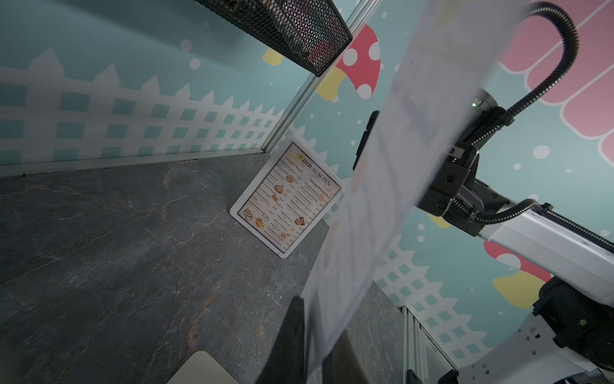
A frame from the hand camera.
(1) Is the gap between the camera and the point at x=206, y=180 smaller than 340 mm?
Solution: No
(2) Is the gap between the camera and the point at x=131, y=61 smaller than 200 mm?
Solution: No
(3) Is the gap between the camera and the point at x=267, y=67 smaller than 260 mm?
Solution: No
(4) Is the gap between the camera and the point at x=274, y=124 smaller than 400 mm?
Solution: No
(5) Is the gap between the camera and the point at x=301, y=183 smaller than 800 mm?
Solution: Yes
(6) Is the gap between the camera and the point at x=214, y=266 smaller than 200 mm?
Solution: No
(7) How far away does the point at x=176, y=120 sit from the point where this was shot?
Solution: 461 mm
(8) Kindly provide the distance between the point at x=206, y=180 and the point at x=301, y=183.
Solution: 230 mm
